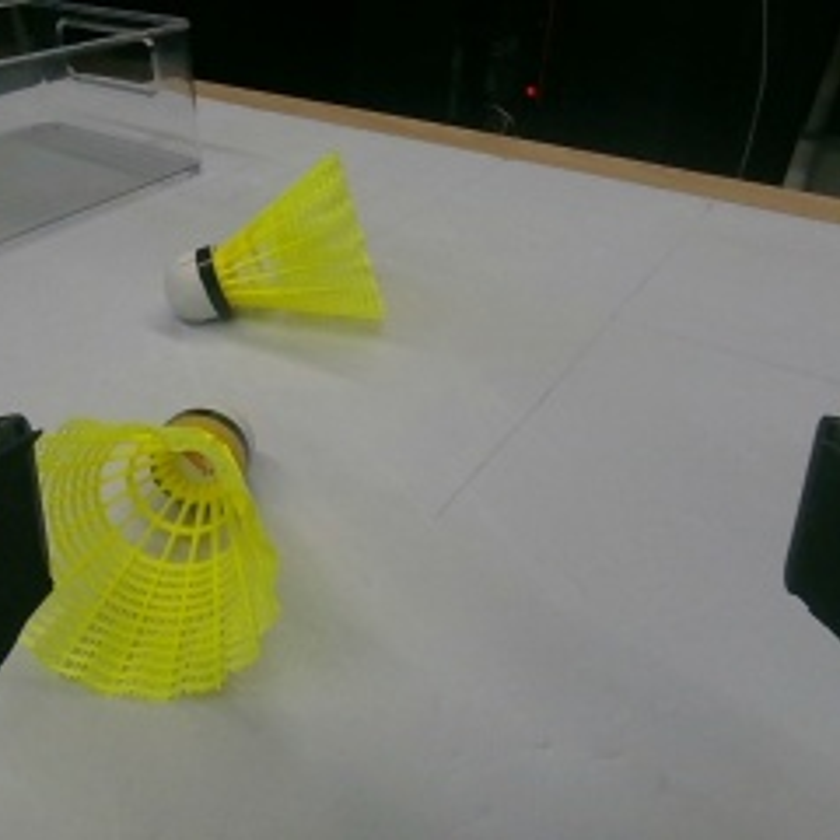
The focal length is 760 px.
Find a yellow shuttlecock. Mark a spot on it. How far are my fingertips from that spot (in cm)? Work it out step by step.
Where the fingertips would meet: at (412, 464), depth ~ 11.2 cm
Yellow shuttlecock: at (288, 267), depth ~ 27.6 cm
Forward = object depth - fingertip depth = 27.6 - 11.2 = 16.4 cm
Right of the fingertips ~ -3.2 cm
Down from the fingertips ~ -6.2 cm
Distance = sqrt(forward**2 + right**2 + down**2) = sqrt(16.4**2 + (-3.2)**2 + (-6.2)**2) = 17.8 cm
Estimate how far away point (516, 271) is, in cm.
32.7
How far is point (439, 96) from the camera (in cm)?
151.0
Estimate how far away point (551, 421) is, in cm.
24.4
